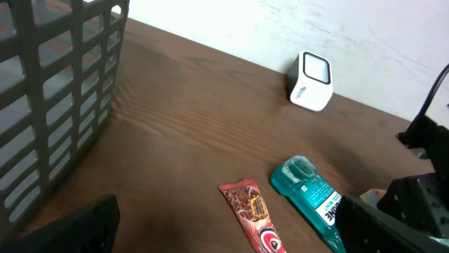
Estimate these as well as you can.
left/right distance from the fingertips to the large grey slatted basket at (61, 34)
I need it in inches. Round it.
In the left-right direction, the large grey slatted basket at (61, 34) is displaced from the claw by 4 inches left.

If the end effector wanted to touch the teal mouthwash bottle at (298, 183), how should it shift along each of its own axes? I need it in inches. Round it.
Using the gripper's own axes, the move from the fingertips to the teal mouthwash bottle at (298, 183) is 4 inches right, 5 inches down and 7 inches forward.

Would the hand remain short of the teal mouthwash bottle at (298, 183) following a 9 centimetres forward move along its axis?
yes

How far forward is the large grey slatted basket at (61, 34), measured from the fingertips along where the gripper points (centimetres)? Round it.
Along the gripper's pointing direction, the large grey slatted basket at (61, 34) lies ahead of the fingertips by 6 centimetres.

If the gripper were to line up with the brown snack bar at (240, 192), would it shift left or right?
The side of the gripper that the brown snack bar at (240, 192) is on is the right.

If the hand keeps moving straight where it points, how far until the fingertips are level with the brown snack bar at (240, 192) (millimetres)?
The forward offset of the brown snack bar at (240, 192) from the gripper's fingertips along the gripper's pointing direction is 146 millimetres.

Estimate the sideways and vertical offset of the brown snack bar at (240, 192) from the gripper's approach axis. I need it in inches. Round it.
Aligning the claw with the brown snack bar at (240, 192) in gripper coordinates takes 1 inch right and 5 inches down.

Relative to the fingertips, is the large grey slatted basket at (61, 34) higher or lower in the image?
In the image, the large grey slatted basket at (61, 34) appears higher than the fingertips.

